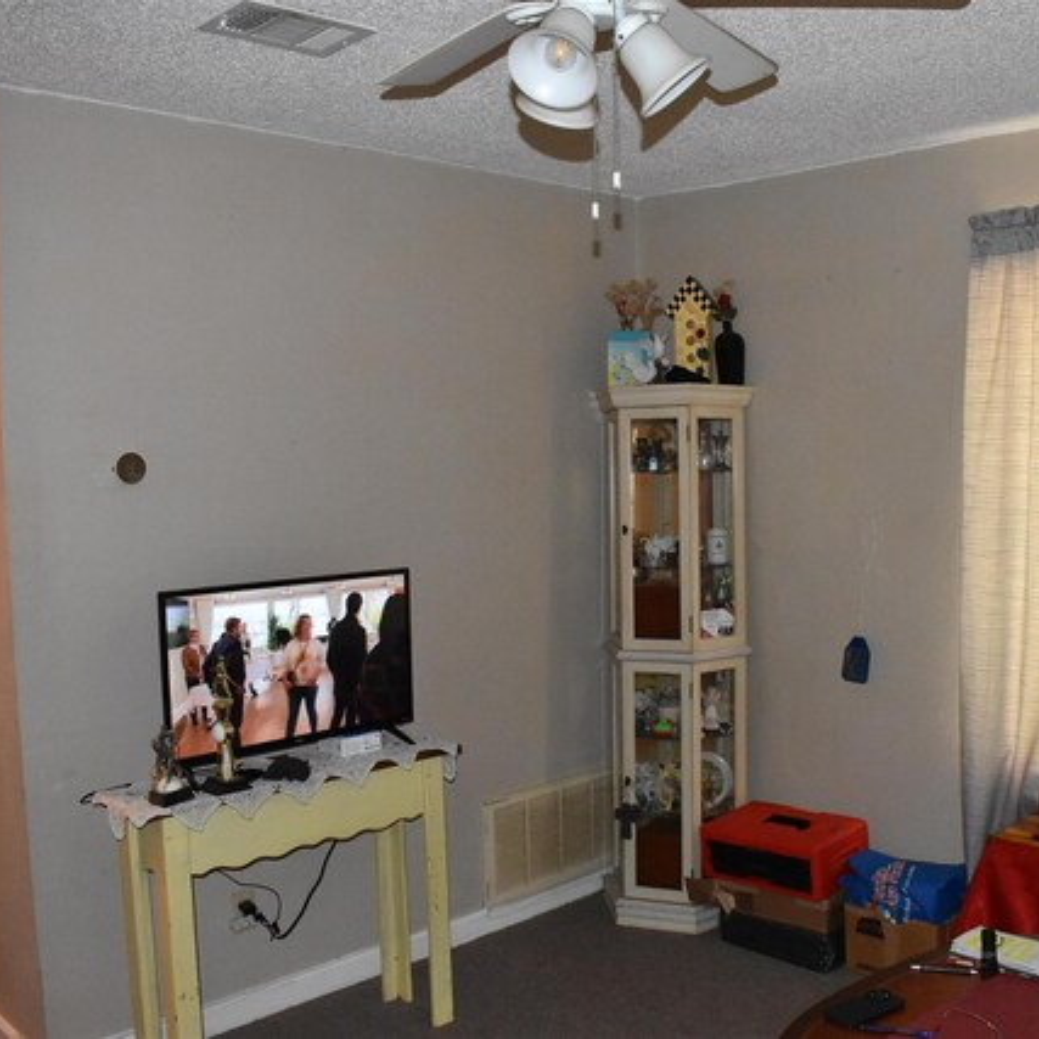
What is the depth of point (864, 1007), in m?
2.580
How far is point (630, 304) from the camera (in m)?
4.348
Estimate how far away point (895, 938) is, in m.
3.713
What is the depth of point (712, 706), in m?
4.215
